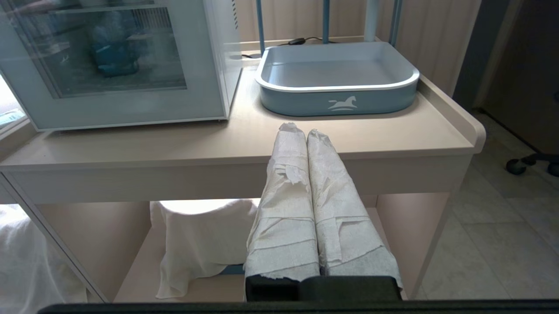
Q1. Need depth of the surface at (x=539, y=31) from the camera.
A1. 1.790 m.

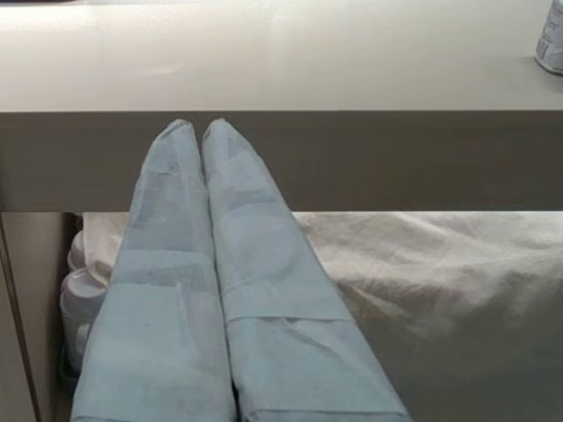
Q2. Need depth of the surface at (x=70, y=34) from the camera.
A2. 0.585 m.

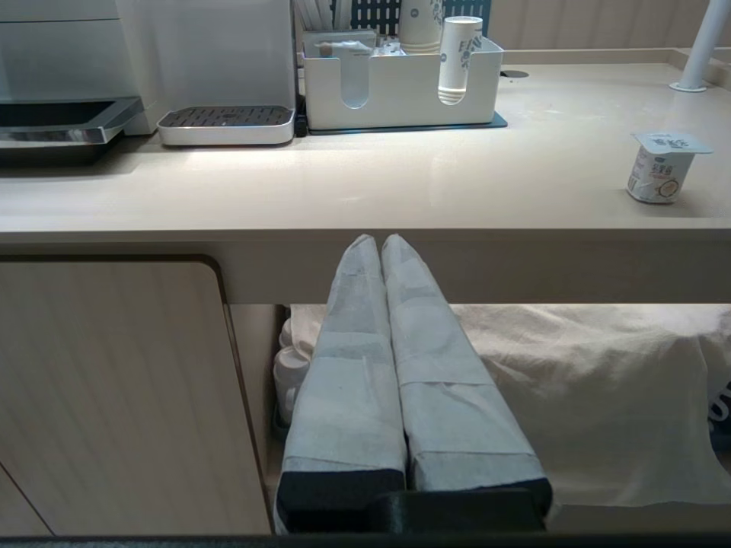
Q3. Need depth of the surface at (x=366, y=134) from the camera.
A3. 0.727 m.

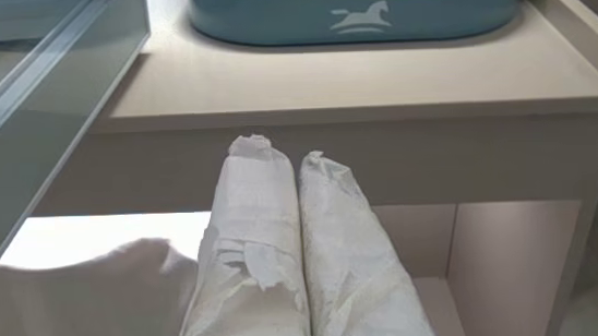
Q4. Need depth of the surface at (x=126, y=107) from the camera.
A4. 0.591 m.

